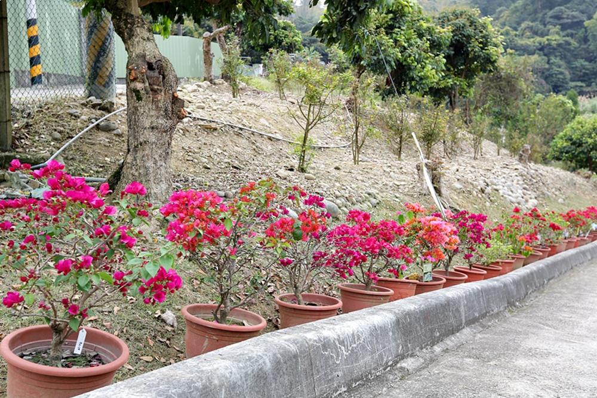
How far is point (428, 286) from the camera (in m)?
5.27
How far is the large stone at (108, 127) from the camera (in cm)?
767.2
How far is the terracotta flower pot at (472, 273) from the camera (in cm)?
640.6
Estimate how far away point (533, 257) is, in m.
8.91
